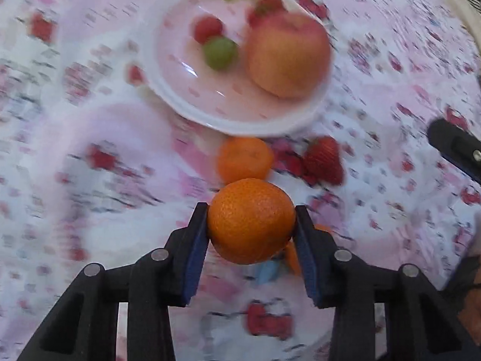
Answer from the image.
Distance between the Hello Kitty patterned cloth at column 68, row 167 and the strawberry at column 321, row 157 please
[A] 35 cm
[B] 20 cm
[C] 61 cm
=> [B]
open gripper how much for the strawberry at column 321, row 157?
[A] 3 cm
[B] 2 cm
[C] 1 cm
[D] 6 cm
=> [A]
